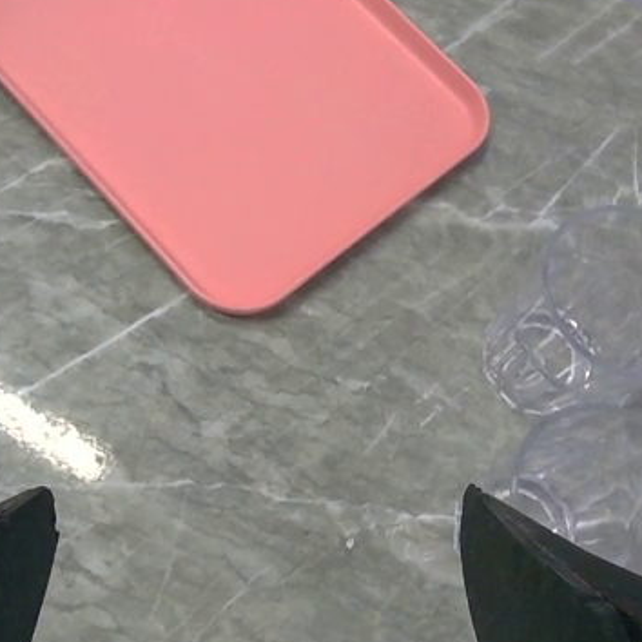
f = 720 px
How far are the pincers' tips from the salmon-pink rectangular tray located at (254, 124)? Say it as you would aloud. Three hundred twenty-one millimetres
